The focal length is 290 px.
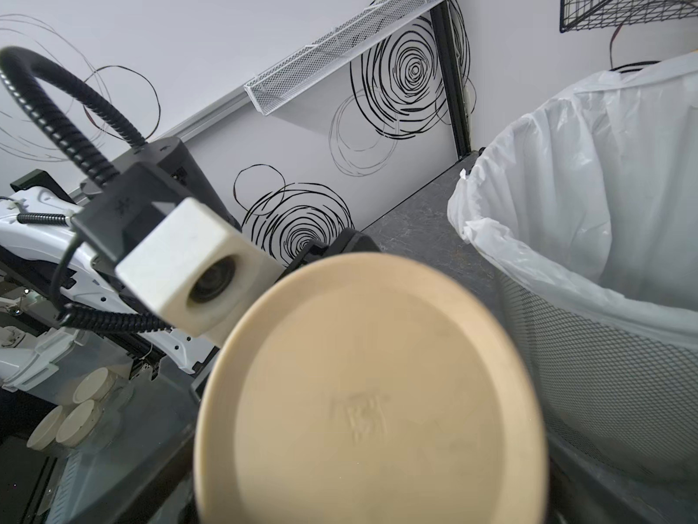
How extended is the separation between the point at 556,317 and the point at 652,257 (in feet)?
0.725

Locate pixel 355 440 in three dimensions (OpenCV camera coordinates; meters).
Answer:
(0.002, 0.039, 0.069)

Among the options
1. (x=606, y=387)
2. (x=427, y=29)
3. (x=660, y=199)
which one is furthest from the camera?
(x=427, y=29)

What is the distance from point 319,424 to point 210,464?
0.083ft

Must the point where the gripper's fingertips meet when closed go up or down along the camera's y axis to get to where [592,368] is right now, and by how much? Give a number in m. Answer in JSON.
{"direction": "down", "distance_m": 0.020}

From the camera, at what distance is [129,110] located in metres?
0.559

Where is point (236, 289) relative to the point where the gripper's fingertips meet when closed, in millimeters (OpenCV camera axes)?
(-43, -41, 9)

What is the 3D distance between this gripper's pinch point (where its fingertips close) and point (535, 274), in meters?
0.137

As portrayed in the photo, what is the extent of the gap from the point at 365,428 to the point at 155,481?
0.164ft

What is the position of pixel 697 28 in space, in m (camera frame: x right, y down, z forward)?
(0.468, -0.291, 0.377)

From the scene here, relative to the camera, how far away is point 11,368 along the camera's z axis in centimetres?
66.6

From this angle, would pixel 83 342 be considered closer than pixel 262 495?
No

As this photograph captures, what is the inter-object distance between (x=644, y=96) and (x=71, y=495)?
3.445 feet

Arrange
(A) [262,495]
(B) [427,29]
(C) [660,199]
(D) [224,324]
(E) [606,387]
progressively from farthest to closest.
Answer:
1. (B) [427,29]
2. (C) [660,199]
3. (E) [606,387]
4. (D) [224,324]
5. (A) [262,495]

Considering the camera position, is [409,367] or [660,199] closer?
[409,367]

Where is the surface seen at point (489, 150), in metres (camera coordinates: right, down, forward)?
(0.135, -0.099, 0.275)

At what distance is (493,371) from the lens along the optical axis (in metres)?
0.067

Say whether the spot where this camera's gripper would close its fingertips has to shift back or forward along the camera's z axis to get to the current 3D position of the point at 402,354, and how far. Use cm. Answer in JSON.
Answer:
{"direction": "back", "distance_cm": 2.2}

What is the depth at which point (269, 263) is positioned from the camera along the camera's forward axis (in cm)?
11.6

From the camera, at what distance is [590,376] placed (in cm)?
20.9

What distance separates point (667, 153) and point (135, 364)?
1.102 m

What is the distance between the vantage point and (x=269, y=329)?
7.7cm

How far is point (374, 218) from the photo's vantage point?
0.875 m

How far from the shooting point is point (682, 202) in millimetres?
268

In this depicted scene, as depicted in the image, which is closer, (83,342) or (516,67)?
(516,67)

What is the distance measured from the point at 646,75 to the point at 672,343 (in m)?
0.244

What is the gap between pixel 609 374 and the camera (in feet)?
0.634
